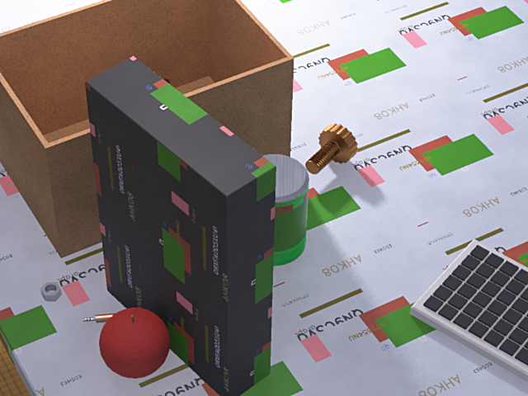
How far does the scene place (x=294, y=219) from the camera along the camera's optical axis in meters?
1.438

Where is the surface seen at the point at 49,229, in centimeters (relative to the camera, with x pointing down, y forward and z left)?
(3.6, 149.3, 24.2)

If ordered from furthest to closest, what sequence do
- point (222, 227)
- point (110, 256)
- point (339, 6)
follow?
point (339, 6) → point (110, 256) → point (222, 227)

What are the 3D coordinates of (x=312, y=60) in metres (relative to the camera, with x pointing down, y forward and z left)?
(-0.180, 1.742, -0.063)

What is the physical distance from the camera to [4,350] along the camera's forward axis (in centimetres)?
243.2

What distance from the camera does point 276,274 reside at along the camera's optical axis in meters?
1.480

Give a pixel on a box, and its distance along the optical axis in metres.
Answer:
[185, 223], 1.228 metres

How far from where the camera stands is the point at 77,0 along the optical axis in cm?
182.6

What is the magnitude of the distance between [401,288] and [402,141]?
23.9 cm

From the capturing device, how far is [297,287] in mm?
1466

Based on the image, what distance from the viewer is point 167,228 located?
4.141 ft

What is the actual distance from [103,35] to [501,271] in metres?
0.540

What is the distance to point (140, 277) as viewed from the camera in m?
1.369

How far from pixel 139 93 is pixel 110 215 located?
0.555ft

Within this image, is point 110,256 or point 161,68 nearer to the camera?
point 110,256

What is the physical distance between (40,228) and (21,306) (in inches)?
4.57

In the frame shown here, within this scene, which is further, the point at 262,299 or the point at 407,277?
the point at 407,277

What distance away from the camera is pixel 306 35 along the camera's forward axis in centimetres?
177.8
